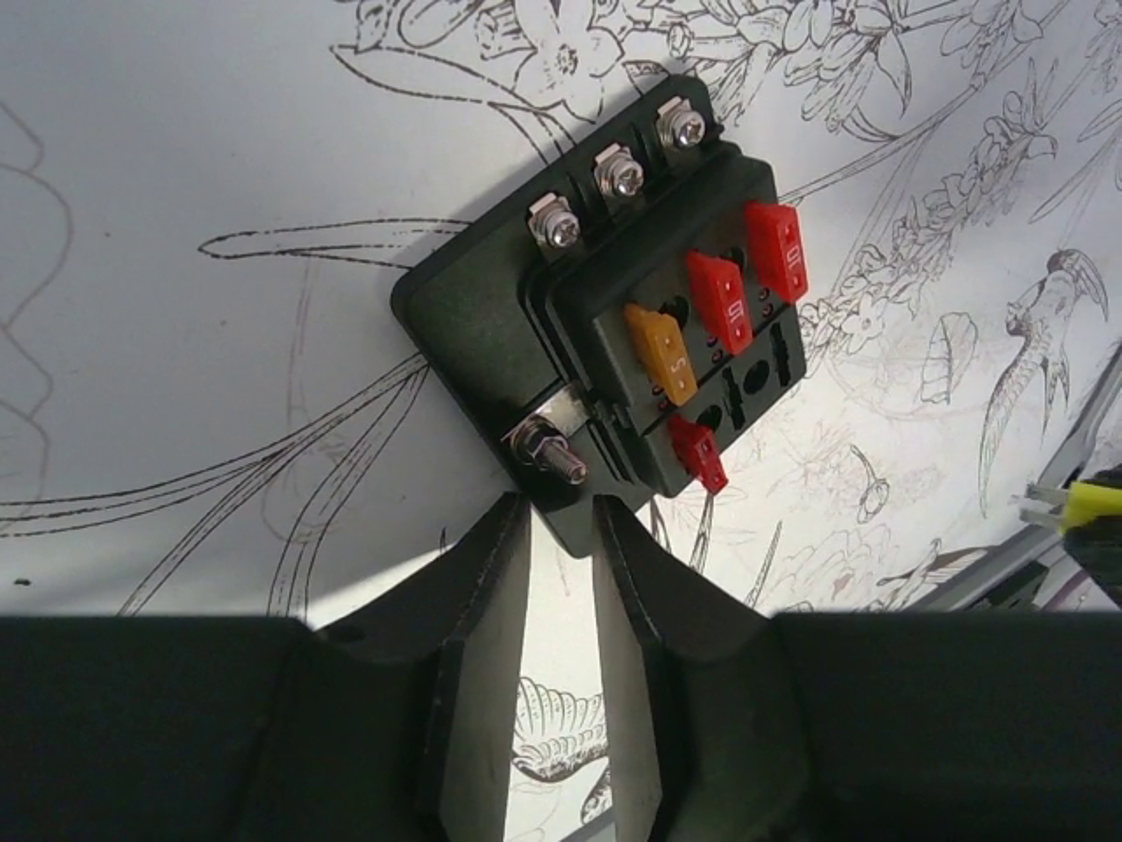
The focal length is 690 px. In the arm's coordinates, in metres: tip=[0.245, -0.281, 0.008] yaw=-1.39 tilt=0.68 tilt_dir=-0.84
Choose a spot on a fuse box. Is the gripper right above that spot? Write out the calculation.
Fuse box: at (605, 323)
Spot straight below the gripper: (533, 506)
Offset right in the picture ≈ 0.005 m
Offset up in the picture ≈ 0.048 m
Picture right, in the arm's axes = (cos(yaw), sin(yaw)) = (cos(-1.39), sin(-1.39)) = (0.180, -0.984)
Picture up, in the arm's axes = (-sin(yaw), cos(yaw)) = (0.984, 0.180)
Move = offset right × picture right + offset up × picture up = 0.005 × (0.180, -0.984) + 0.048 × (0.984, 0.180) = (0.048, 0.004) m
Goal = tip + move = (0.245, -0.281) + (0.048, 0.004) = (0.293, -0.277) m
Length of the move = √(0.048² + 0.004²) = 0.048 m
Lined up (within 0.02 m)? 0.048 ≥ 0.02, so no
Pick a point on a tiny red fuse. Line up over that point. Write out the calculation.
Tiny red fuse: at (714, 276)
Spot straight below the gripper: (533, 506)
Offset right in the picture ≈ 0.021 m
Offset up in the picture ≈ 0.055 m
Picture right, in the arm's axes = (cos(yaw), sin(yaw)) = (cos(-1.39), sin(-1.39)) = (0.180, -0.984)
Picture up, in the arm's axes = (-sin(yaw), cos(yaw)) = (0.984, 0.180)
Move = offset right × picture right + offset up × picture up = 0.021 × (0.180, -0.984) + 0.055 × (0.984, 0.180) = (0.058, -0.011) m
Goal = tip + move = (0.245, -0.281) + (0.058, -0.011) = (0.303, -0.292) m
Length of the move = √(0.058² + (-0.011)²) = 0.059 m
Lined up to begin with (within 0.02 m)? 0.059 ≥ 0.02, so no
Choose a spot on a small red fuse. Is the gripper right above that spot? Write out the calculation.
Small red fuse: at (774, 223)
Spot straight below the gripper: (533, 506)
Offset right in the picture ≈ 0.035 m
Offset up in the picture ≈ 0.062 m
Picture right, in the arm's axes = (cos(yaw), sin(yaw)) = (cos(-1.39), sin(-1.39)) = (0.180, -0.984)
Picture up, in the arm's axes = (-sin(yaw), cos(yaw)) = (0.984, 0.180)
Move = offset right × picture right + offset up × picture up = 0.035 × (0.180, -0.984) + 0.062 × (0.984, 0.180) = (0.067, -0.023) m
Goal = tip + move = (0.245, -0.281) + (0.067, -0.023) = (0.312, -0.304) m
Length of the move = √(0.067² + (-0.023)²) = 0.071 m
Lined up (within 0.02 m)? 0.071 ≥ 0.02, so no
